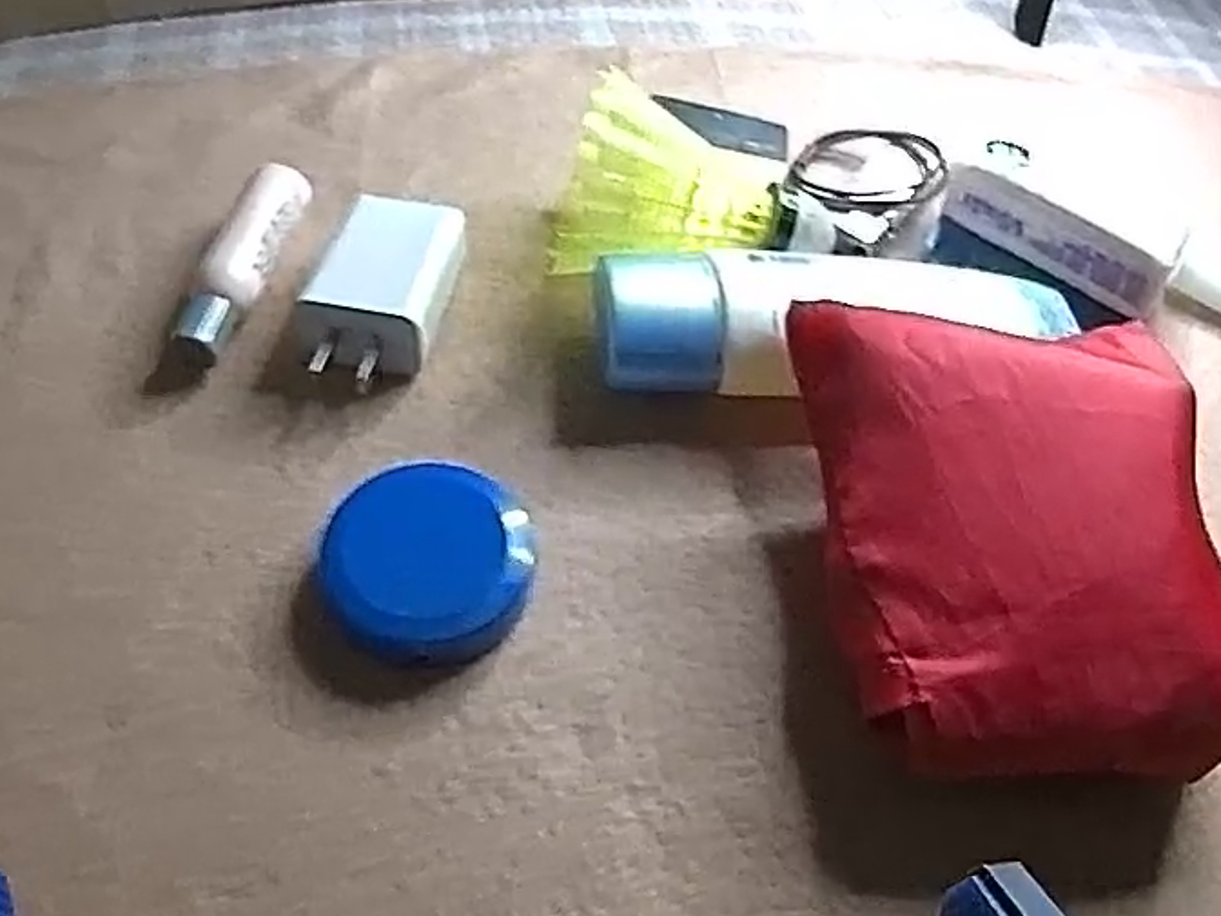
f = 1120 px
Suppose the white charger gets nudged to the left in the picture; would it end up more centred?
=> No.
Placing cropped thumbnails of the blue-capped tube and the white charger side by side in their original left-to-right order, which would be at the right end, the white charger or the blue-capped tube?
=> The blue-capped tube.
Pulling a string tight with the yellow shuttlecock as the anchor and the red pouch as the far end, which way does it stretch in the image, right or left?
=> Right.
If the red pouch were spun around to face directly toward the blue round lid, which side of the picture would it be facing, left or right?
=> Left.
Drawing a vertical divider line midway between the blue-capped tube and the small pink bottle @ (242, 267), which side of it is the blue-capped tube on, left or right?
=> Right.
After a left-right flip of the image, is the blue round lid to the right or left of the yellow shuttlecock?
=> Right.
